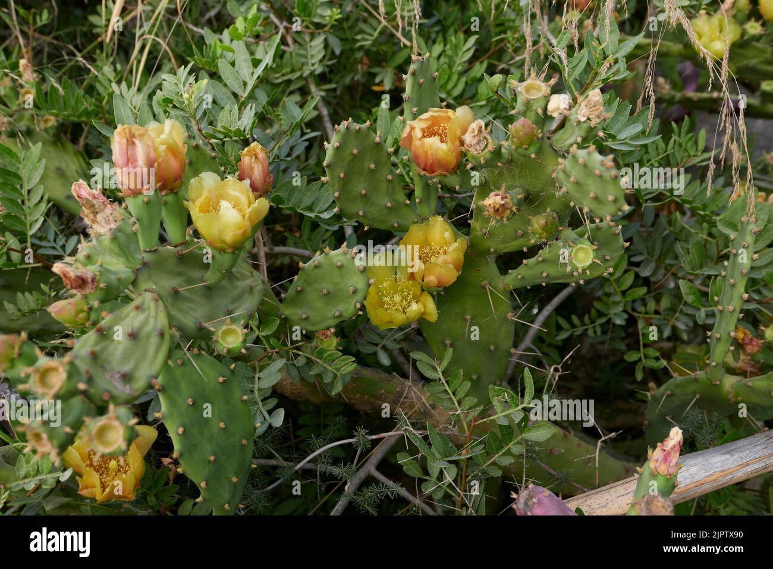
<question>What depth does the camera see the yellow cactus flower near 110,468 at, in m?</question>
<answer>That's 0.938 m.</answer>
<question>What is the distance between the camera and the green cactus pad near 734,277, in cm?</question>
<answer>The depth is 104.8 cm.</answer>
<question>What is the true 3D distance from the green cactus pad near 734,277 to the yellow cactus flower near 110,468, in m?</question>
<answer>Roughly 0.616 m.</answer>
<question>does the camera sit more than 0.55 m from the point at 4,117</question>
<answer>Yes</answer>
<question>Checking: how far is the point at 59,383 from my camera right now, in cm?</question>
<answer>Its depth is about 78.0 cm.</answer>
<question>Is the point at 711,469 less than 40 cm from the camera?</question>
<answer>No</answer>
